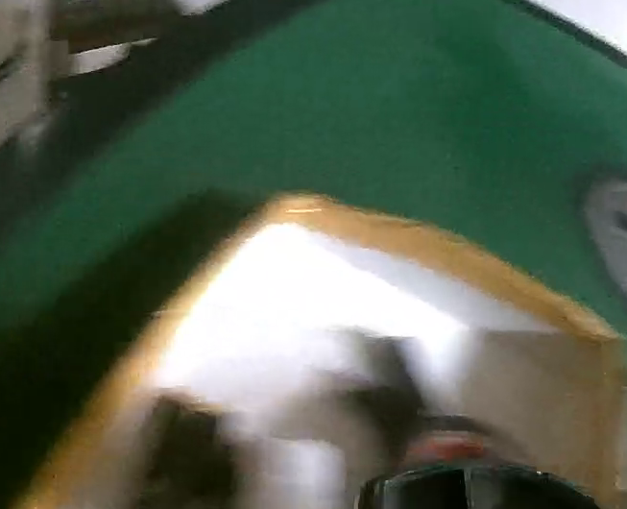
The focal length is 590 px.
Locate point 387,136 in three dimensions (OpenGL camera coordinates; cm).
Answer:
(5.0, 8.6, -41.9)

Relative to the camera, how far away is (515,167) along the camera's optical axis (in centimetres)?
43.6

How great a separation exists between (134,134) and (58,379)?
178mm

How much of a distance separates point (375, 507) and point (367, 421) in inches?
5.57

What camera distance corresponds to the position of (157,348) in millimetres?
225

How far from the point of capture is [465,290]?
29.2 centimetres

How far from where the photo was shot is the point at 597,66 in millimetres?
660

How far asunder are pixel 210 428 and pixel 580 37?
2.416 ft

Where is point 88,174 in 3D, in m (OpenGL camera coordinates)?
(-0.133, 0.054, -0.333)

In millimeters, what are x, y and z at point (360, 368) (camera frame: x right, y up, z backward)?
(22, -53, -271)

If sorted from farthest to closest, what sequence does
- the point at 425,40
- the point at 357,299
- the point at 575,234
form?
the point at 425,40 → the point at 575,234 → the point at 357,299

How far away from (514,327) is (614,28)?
49.97 inches

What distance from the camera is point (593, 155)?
491 millimetres

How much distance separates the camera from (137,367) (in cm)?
21.2

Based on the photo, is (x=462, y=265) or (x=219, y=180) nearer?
(x=462, y=265)

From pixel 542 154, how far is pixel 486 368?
0.248 metres

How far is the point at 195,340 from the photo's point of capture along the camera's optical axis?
0.254 meters

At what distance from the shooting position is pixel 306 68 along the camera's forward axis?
18.19 inches

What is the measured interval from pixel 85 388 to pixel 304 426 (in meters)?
0.099

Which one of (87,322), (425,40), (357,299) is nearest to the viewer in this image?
(87,322)

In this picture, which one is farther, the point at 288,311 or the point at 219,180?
the point at 219,180

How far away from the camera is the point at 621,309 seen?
355mm
